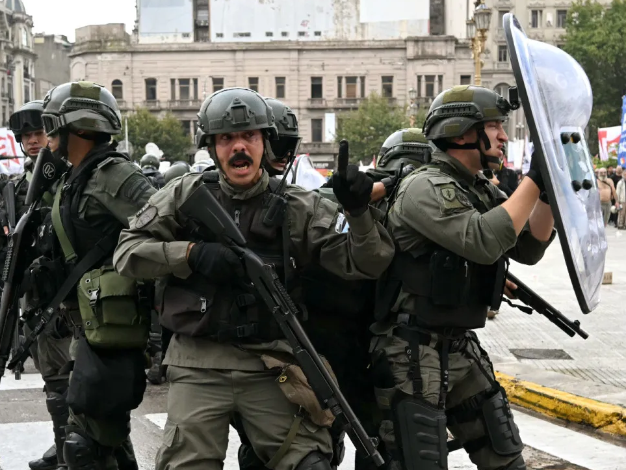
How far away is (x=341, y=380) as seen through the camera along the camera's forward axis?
13.4ft

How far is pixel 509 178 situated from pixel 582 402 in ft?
7.38

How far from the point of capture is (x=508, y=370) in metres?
8.57

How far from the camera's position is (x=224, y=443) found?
362 cm

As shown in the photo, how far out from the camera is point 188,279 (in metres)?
3.65

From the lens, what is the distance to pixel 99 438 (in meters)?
3.95

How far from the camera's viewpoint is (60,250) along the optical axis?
14.3 feet

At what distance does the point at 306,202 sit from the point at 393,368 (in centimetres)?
70

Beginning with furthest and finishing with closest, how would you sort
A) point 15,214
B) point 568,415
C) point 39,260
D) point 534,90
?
point 568,415
point 15,214
point 39,260
point 534,90

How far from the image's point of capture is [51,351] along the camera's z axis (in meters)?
5.18

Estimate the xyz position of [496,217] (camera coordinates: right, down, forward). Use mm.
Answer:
(643, -59, 3507)

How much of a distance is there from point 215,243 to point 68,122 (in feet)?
3.71

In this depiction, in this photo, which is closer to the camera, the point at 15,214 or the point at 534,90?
the point at 534,90

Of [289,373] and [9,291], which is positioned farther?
[9,291]

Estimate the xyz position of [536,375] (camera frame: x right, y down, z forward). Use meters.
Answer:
(1.88, 1.18, 8.38)

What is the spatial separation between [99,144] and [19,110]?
1.82m

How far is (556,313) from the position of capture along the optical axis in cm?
437

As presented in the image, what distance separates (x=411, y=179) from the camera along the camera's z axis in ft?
12.4

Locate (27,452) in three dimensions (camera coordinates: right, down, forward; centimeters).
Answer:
(-179, 136, 614)

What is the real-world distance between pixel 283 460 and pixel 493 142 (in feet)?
4.84

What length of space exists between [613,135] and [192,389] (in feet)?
95.1

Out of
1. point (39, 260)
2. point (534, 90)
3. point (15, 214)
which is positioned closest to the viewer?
point (534, 90)
